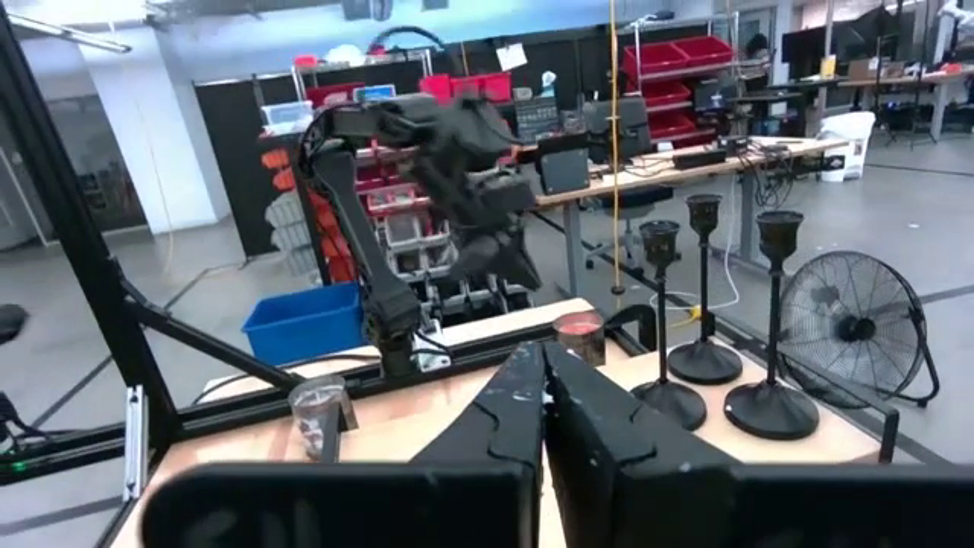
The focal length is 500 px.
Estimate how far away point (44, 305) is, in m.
4.056
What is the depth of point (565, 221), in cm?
299.8
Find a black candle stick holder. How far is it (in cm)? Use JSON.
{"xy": [769, 410], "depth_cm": 39.0}
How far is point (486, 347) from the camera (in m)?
0.866
